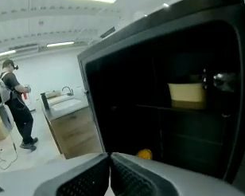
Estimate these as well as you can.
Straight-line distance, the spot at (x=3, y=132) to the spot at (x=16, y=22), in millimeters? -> 3233 millimeters.
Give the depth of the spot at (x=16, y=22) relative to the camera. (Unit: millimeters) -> 2289 millimeters.
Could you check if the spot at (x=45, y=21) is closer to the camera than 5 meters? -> Yes.
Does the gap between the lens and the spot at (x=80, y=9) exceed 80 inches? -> Yes.
